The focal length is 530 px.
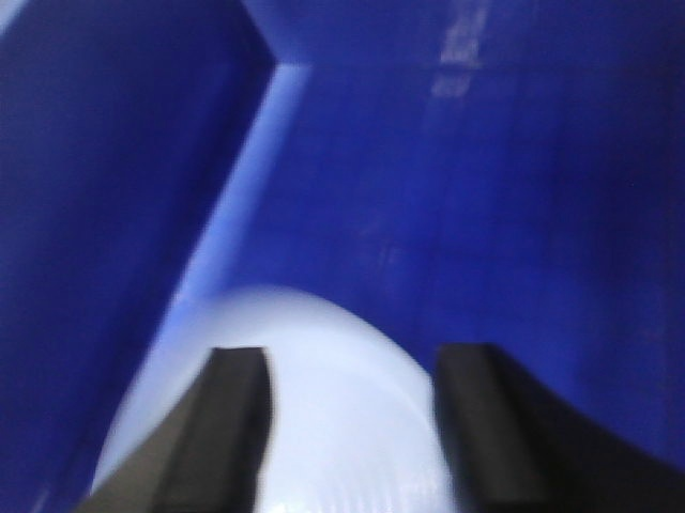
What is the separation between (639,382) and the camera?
0.270 metres

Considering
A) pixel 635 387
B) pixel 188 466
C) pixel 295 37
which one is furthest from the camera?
pixel 295 37

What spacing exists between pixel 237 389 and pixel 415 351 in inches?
8.73

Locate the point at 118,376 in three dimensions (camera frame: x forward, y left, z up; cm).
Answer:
(34.0, 14.2, -8.7)

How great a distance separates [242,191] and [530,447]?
1.115 ft

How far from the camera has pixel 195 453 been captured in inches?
3.16

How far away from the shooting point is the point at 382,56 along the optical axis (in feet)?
1.328

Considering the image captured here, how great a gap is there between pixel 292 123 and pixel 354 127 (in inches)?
2.04

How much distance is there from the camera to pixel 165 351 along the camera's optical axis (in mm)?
346

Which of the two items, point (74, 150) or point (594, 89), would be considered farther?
point (594, 89)

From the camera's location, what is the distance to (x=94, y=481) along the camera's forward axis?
12.42 inches

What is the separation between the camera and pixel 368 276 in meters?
0.338

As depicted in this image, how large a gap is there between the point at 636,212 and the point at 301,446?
0.766 ft

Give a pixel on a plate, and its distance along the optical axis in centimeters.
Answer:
[322, 418], 29.4 centimeters

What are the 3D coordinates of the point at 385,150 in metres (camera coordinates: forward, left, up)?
(0.384, -0.031, 0.065)

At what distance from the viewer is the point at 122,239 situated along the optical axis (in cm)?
34.2

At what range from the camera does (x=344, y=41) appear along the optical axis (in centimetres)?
40.2

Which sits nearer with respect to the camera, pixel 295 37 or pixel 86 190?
pixel 86 190
